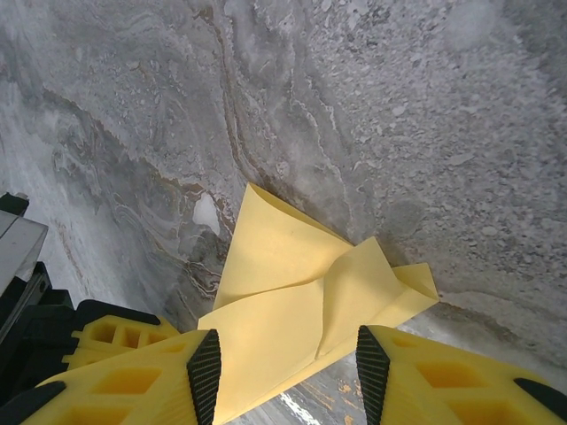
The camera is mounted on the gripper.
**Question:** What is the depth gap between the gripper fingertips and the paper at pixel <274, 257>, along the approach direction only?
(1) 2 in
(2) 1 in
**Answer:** 1

